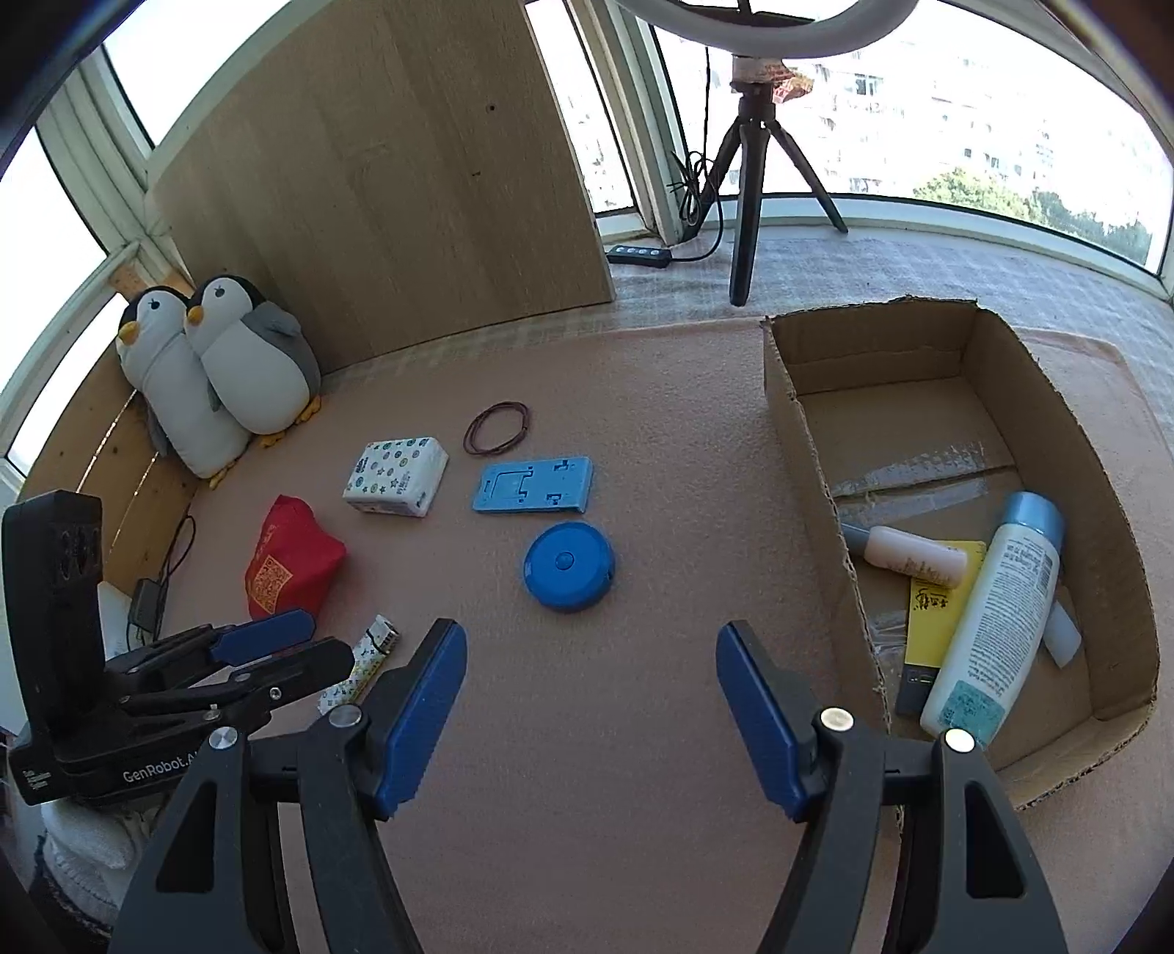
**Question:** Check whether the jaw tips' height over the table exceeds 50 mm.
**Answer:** yes

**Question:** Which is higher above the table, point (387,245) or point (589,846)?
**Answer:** point (387,245)

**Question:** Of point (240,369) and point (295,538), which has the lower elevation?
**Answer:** point (295,538)

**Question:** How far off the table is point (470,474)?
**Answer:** 0 mm

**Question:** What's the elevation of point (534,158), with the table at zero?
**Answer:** 145 mm

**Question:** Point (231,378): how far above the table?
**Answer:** 104 mm

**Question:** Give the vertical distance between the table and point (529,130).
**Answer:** 170 mm

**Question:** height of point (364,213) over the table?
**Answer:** 159 mm

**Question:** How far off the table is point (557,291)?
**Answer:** 20 mm

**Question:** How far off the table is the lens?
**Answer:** 219 mm

